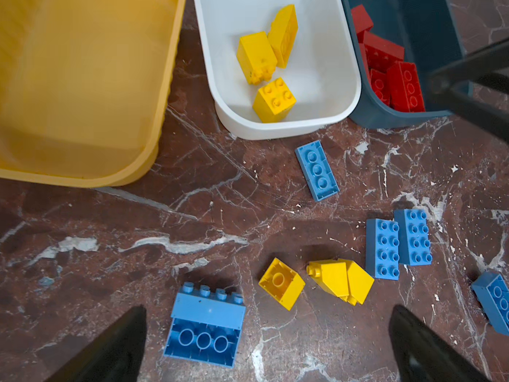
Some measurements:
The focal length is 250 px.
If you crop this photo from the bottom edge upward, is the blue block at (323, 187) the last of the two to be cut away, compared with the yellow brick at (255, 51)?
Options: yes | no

no

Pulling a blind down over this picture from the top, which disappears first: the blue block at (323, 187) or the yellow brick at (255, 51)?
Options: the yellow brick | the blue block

the yellow brick

